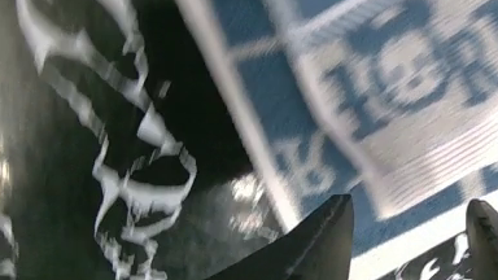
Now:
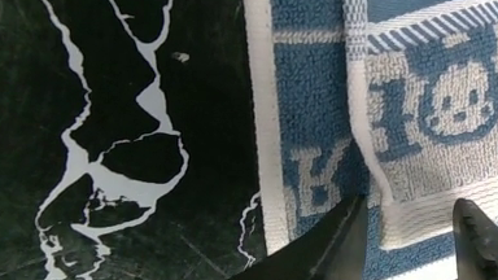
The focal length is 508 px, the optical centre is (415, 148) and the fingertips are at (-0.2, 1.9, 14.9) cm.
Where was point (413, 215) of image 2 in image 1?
[400, 183]
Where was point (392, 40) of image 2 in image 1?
[323, 36]
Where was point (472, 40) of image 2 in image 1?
[407, 11]
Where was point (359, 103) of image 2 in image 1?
[315, 94]
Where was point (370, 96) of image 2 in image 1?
[323, 86]
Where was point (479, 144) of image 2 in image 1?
[442, 104]
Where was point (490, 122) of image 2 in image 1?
[444, 81]
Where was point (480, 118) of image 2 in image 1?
[433, 80]
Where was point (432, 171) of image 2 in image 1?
[406, 139]
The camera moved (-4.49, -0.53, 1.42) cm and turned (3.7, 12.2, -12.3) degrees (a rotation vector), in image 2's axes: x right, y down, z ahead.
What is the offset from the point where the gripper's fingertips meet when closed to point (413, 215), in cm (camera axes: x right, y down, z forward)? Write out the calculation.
Match in image 1: (400, 183)
Lens distortion: small
With the camera's turn undone = (400, 183) rotated by (-3.7, -12.2, 12.3) degrees = (279, 202)
Disparity in x = 279 − 413 = -134 px
Pixels from centre = 279 − 415 = -136 px
Depth = (focal length × move right − pixels from centre × move ahead) ÷ disparity = (508 × (-4.49) − (-136) × 1.42) ÷ (-134) = (-2280.92 − (-193.12)) ÷ (-134) = -2087.8 ÷ (-134) = 15.6 cm
Right of the camera = (x − centre x) × depth ÷ focal length = (413 − 415) × 15.6 ÷ 508 = -0.1 cm
Down from the camera = (y − centre y) × depth ÷ focal length = (215 − 148) × 15.6 ÷ 508 = 2.1 cm
Offset = (right, down, depth) − fingertips = (-0.1, 2.1, 15.6) − (-0.2, 1.9, 14.9) = (0.1, 0.2, 0.7) cm
Would the fingertips close on that exact spot? yes
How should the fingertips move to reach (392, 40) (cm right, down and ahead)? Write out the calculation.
Match in image 1: (323, 36)
Lens distortion: small
With the camera's turn undone = (323, 36) rotated by (-3.7, -12.2, 12.3) degrees = (232, 35)
Disparity in x = 232 − 392 = -160 px
Pixels from centre = 232 − 415 = -183 px
Depth = (focal length × move right − pixels from centre × move ahead) ÷ disparity = (508 × (-4.49) − (-183) × 1.42) ÷ (-160) = (-2280.92 − (-259.86)) ÷ (-160) = -2021.06 ÷ (-160) = 12.6 cm
Right of the camera = (x − centre x) × depth ÷ focal length = (392 − 415) × 12.6 ÷ 508 = -0.6 cm
Down from the camera = (y − centre y) × depth ÷ focal length = (40 − 148) × 12.6 ÷ 508 = -2.7 cm
Offset = (right, down, depth) − fingertips = (-0.6, -2.7, 12.6) − (-0.2, 1.9, 14.9) = (-0.4, -4.6, -2.3) cm
Would the fingertips close on that exact spot? no
